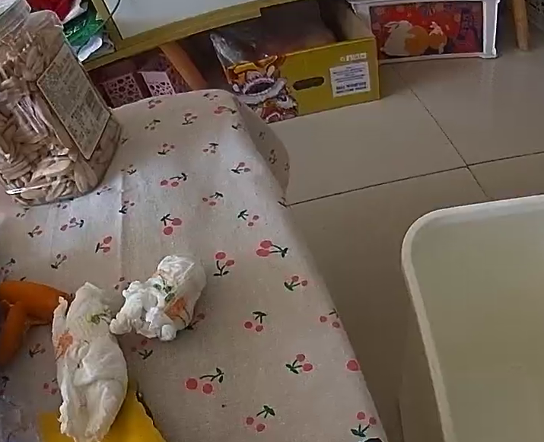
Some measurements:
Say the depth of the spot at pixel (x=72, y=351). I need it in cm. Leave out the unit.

20.5

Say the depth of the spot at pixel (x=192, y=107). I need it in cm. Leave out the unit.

38.7

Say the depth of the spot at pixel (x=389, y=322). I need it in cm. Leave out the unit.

57.9

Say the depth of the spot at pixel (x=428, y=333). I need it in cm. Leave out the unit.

27.2

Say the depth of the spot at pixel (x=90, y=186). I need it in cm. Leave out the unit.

33.4

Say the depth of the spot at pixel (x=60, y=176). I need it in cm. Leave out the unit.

32.0

